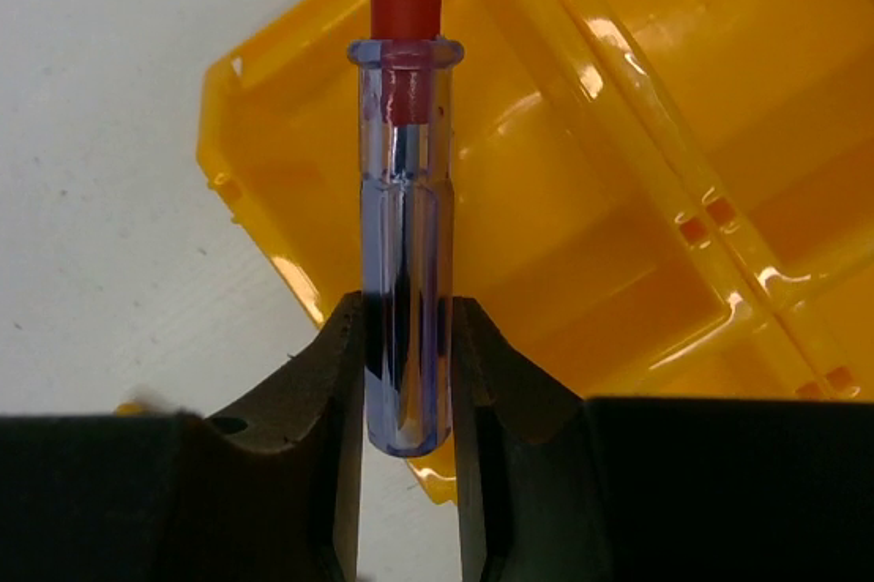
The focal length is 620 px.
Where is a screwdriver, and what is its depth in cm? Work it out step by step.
Location: (404, 65)
Edges: (360, 147), (450, 147)
Apparent size = 450 - 360 = 90 px
Actual size: about 1.9 cm
Distance = focal length * actual size / apparent size = 620 * 1.9 / 90 = 13.1 cm
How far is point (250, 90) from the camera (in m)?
0.231
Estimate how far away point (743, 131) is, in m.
0.246
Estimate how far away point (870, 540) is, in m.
0.030
